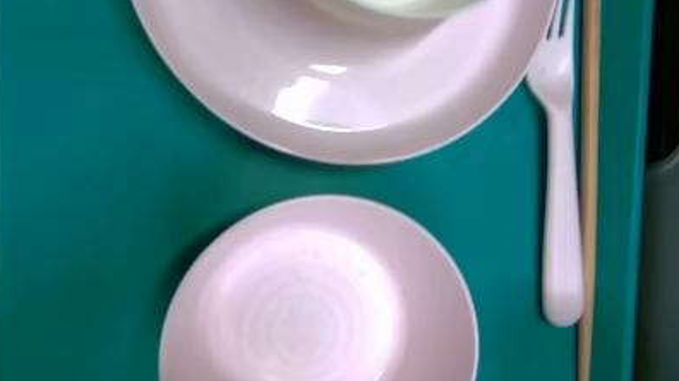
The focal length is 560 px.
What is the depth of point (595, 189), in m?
0.268
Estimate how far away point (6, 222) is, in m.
0.224
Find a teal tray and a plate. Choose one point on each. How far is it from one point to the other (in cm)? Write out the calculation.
Teal tray: pixel (98, 175), depth ≈ 23.0 cm
Plate: pixel (350, 90), depth ≈ 24.1 cm
Gap across the image ≈ 11.2 cm
Depth gap = 24.1 - 23.0 = 1.1 cm
Distance = √(gap across the image² + depth gap²) = √(11.2² + 1.1²) = 11.3 cm
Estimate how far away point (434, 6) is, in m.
0.236
